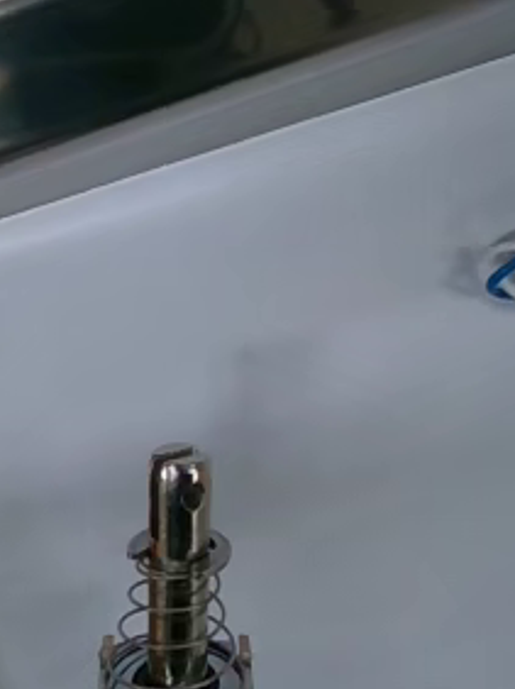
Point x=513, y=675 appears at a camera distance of 13.8 centimeters.
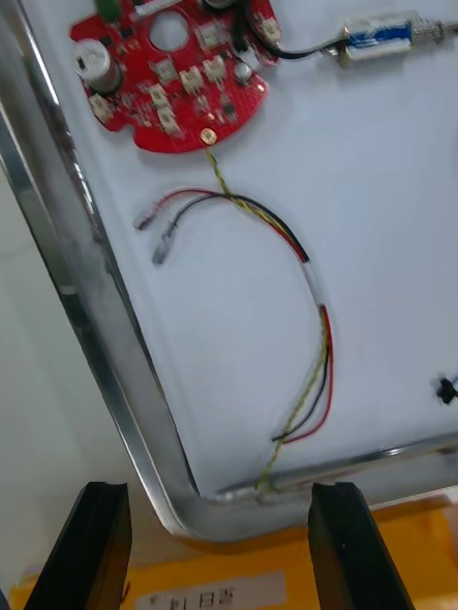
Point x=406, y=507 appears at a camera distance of 24.8 centimeters.
